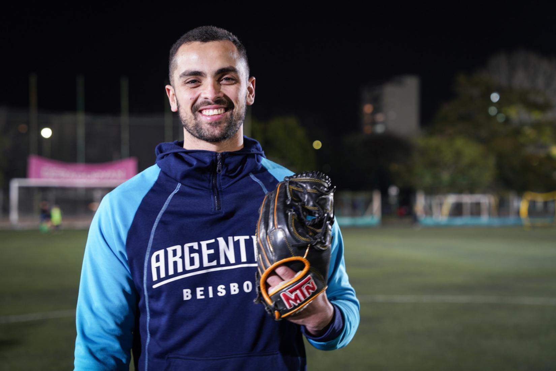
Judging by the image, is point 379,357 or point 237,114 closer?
point 237,114

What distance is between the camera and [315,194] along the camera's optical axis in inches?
68.3

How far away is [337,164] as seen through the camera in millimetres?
55344

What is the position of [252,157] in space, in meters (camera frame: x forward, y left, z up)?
(2.06, 0.09, 0.10)

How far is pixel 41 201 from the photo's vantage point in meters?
28.9

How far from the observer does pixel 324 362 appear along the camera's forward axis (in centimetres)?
571

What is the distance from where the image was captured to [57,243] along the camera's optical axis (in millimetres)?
19031

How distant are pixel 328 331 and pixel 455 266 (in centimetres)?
1244

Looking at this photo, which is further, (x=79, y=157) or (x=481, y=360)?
(x=79, y=157)

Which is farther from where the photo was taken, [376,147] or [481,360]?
[376,147]

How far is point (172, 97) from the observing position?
2117 mm

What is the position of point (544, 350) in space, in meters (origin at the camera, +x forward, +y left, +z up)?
(5.99, -2.74, -1.69)

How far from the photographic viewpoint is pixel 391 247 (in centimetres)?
1869

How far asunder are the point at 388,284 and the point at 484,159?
3178 centimetres

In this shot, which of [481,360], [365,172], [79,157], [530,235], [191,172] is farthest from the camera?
[365,172]

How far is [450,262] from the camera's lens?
14211 millimetres

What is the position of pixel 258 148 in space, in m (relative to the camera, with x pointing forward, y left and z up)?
(2.12, 0.07, 0.13)

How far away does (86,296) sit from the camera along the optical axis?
197 centimetres

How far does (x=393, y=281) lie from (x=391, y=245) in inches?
342

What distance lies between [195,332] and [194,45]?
3.10 feet

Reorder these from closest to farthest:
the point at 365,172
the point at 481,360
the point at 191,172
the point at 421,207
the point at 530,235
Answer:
the point at 191,172 → the point at 481,360 → the point at 530,235 → the point at 421,207 → the point at 365,172

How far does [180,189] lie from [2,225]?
29.0 metres

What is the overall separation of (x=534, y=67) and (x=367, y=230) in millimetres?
24938
